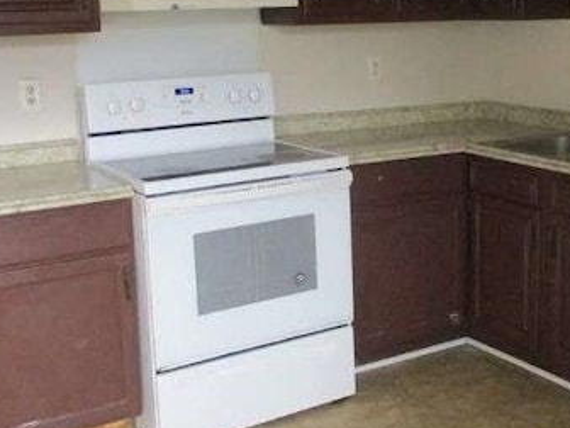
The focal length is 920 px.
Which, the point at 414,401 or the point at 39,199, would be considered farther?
the point at 414,401

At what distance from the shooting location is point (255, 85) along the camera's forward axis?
3.73 metres

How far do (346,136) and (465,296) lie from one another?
2.76 feet

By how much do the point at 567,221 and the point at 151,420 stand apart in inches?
63.1

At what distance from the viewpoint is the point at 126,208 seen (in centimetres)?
310

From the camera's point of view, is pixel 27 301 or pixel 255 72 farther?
pixel 255 72

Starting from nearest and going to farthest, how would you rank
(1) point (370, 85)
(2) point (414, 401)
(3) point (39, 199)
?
(3) point (39, 199) < (2) point (414, 401) < (1) point (370, 85)

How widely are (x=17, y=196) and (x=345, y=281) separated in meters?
1.20

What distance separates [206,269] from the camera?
3160 mm

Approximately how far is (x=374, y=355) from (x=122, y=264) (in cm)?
115

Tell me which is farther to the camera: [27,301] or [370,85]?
[370,85]

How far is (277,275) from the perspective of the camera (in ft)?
10.8

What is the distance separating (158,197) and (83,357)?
58cm

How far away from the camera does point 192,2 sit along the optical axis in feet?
10.7

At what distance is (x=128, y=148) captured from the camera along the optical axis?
350cm

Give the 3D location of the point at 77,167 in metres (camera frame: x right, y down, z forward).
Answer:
(-0.75, -0.17, 3.41)

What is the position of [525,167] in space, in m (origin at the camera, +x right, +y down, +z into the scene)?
(0.91, -0.17, 3.43)

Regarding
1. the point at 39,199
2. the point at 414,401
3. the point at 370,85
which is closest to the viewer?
the point at 39,199

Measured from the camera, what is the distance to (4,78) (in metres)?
3.38

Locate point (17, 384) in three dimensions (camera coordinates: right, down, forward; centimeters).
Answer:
(-84, 53, 305)

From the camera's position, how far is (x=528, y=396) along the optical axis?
11.4ft

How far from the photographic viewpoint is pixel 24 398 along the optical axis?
3.07 meters

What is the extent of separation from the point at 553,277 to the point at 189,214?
1.37 meters
